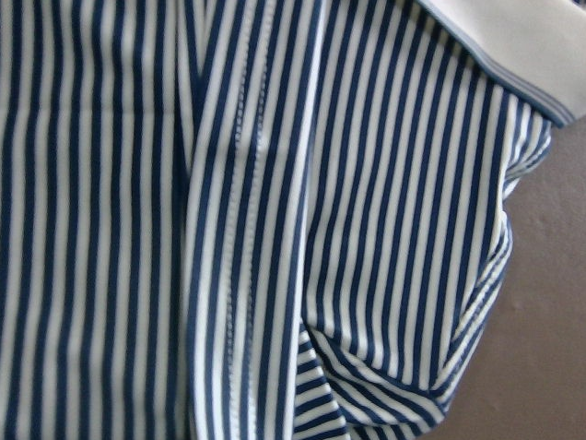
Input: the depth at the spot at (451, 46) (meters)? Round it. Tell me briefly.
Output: Close to 0.15 m.
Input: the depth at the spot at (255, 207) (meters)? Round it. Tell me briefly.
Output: Close to 0.13 m.
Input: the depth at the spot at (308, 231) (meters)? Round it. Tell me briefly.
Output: Close to 0.15 m.
